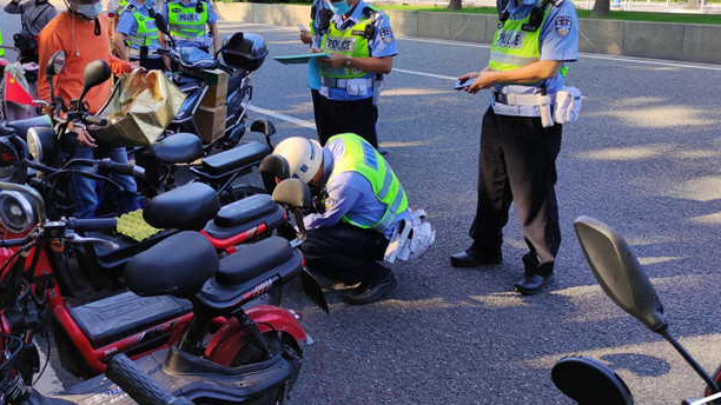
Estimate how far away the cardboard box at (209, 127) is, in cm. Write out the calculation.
Edge pixels: (210, 107), (210, 143)
True size ≈ 31.9 cm
Size in pixels = 143 - 107 = 36 px
Focal length ≈ 670 px
Depth = focal length × true size / size in pixels = 670 × 31.9 / 36 = 593.7 cm
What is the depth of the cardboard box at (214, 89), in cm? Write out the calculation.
Edge pixels: (214, 70), (214, 108)
True size ≈ 33.0 cm
Size in pixels = 108 - 70 = 38 px
Depth = focal length × true size / size in pixels = 670 × 33.0 / 38 = 581.8 cm
